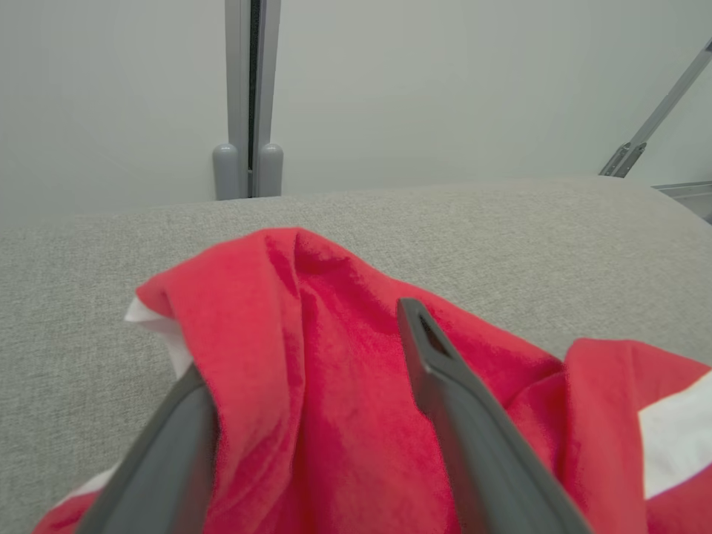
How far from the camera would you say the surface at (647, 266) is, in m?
0.326
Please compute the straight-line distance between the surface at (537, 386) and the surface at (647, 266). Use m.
0.253
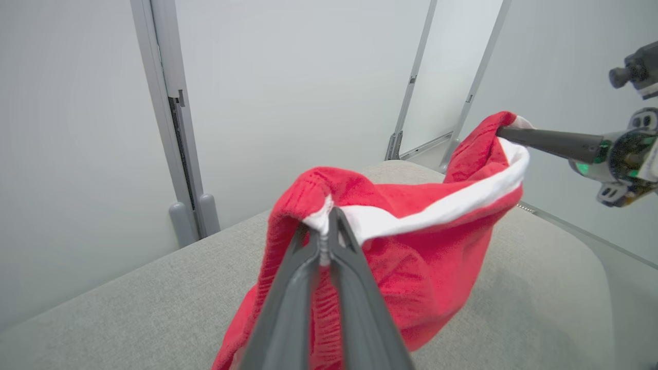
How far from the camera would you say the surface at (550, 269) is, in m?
0.393
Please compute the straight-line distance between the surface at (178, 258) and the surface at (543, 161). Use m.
1.301
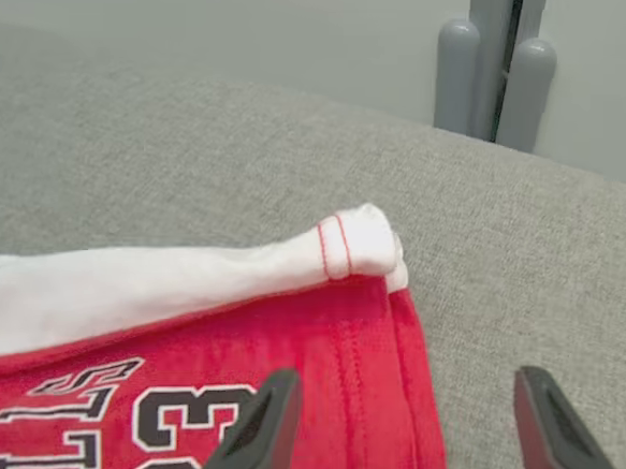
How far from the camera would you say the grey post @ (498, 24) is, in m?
0.480
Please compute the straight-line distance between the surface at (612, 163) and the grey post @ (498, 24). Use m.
0.181
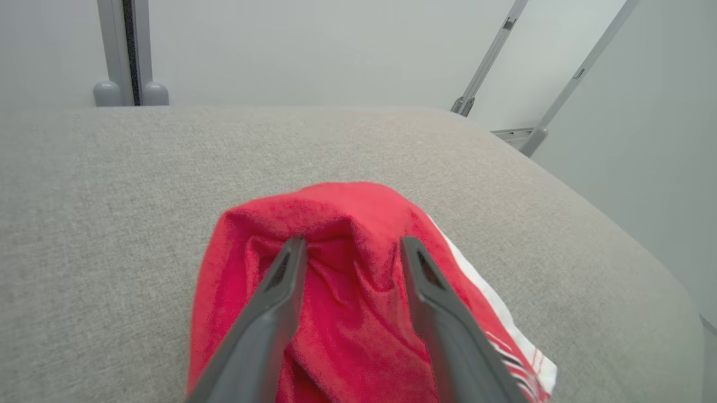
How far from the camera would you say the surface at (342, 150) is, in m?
0.316
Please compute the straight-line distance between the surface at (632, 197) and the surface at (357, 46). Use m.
0.931
